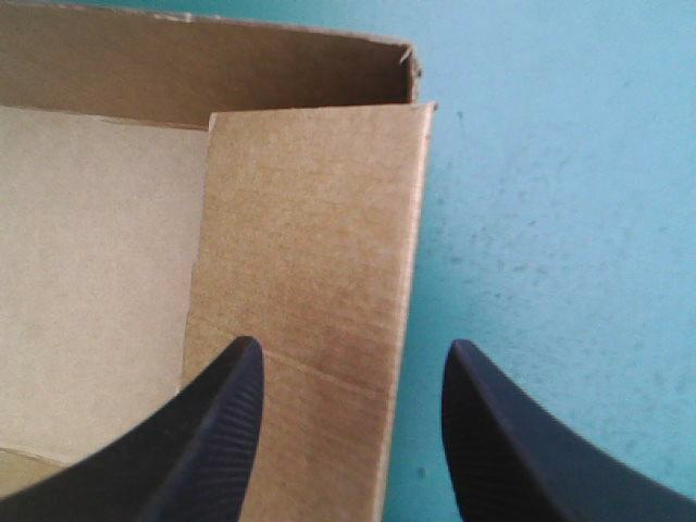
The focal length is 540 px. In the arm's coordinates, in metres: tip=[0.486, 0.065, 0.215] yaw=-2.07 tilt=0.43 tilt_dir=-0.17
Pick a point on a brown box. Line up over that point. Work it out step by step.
Brown box: at (132, 111)
Where the gripper would land: (389, 315)
Error right in the picture ≈ -0.122 m
Error up in the picture ≈ 0.095 m
Picture right, in the arm's axes = (cos(yaw), sin(yaw)) = (cos(-2.07), sin(-2.07)) = (-0.479, -0.878)
Picture up, in the arm's axes = (-sin(yaw), cos(yaw)) = (0.878, -0.479)
Move = error right * picture right + error up * picture up = -0.122 * (-0.479, -0.878) + 0.095 * (0.878, -0.479) = (0.142, 0.062) m
Goal = tip + move = (0.486, 0.065) + (0.142, 0.062) = (0.628, 0.127) m
Distance to move = sqrt(0.142^2 + 0.062^2) = 0.155 m
Lined up before the move (within 0.02 m)? 0.155 >= 0.02, so no
